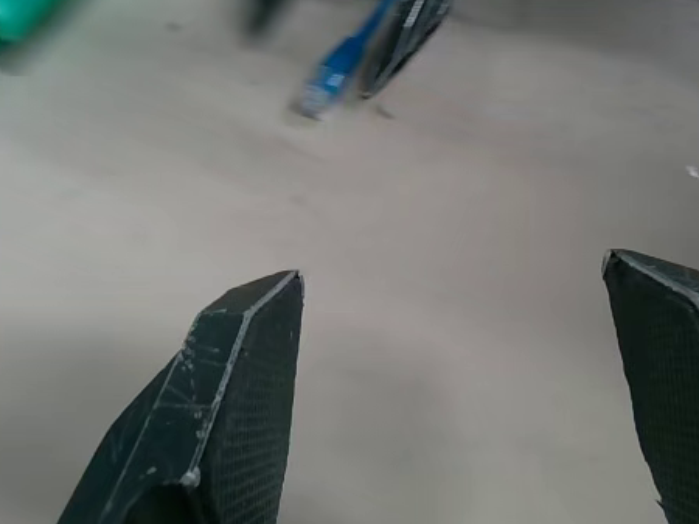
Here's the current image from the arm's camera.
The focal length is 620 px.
Measure how much further back the surface at [440, 30] is relative to the surface at [266, 132]. Measure in cm. Tell me briefly.
By about 3.4cm.

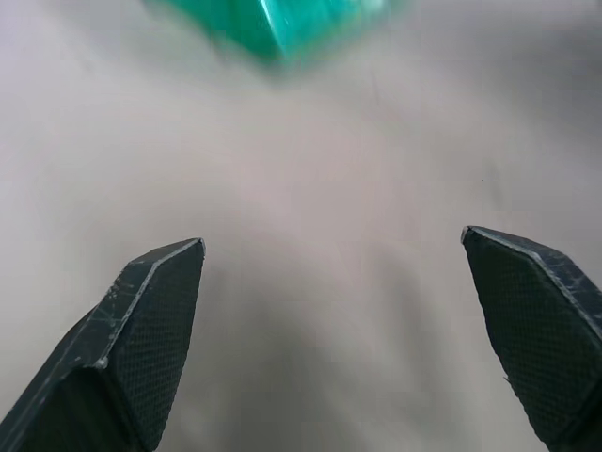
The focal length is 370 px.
Measure how much further back the surface at [297, 277] is relative to the surface at [558, 313]. Measure in cm. Tell me briefly.
By about 7.6cm.

